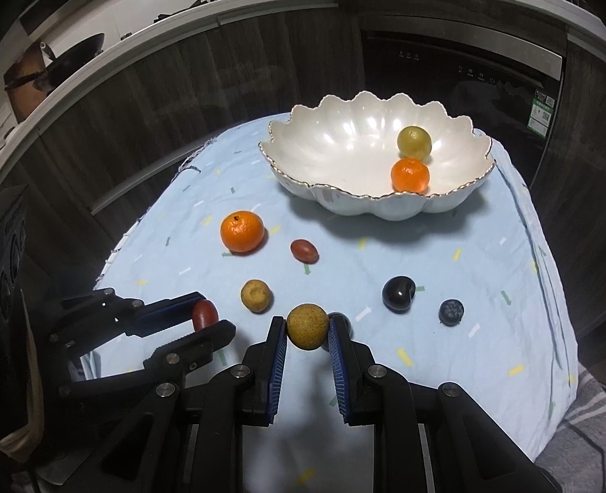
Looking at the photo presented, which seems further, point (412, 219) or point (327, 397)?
point (412, 219)

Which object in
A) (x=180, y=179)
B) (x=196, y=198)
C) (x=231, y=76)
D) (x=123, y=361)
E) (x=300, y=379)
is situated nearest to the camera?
(x=300, y=379)

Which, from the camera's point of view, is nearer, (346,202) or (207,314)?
(207,314)

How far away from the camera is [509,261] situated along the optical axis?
18.6 centimetres

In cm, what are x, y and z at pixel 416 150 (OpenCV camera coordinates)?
(14.4, -12.4, 28.1)

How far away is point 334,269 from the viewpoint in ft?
0.743

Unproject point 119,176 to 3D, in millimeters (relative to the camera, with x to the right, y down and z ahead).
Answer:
(-548, -214, 580)

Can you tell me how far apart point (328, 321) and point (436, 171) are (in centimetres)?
27.0

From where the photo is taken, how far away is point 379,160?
319 millimetres

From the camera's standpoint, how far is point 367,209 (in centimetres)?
21.1

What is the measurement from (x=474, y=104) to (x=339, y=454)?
619 mm

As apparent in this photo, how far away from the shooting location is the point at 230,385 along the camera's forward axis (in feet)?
0.226

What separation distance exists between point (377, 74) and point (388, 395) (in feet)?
2.655

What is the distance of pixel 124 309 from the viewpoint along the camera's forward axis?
120 mm

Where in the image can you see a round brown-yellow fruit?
[307, 326]

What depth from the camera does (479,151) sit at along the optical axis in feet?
0.747

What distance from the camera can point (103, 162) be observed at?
0.524 metres

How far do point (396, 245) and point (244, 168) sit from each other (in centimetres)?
26.1
